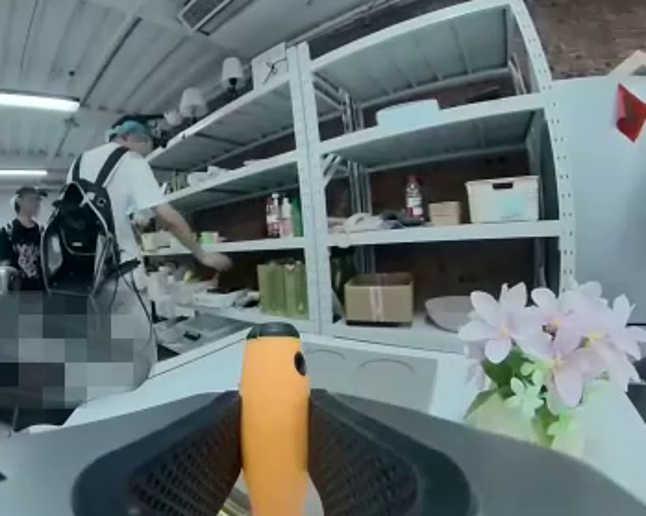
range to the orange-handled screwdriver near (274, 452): 9 centimetres
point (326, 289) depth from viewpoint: 128 centimetres
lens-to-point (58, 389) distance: 12 centimetres
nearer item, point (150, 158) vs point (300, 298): point (300, 298)
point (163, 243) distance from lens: 207 centimetres
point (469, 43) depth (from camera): 105 centimetres
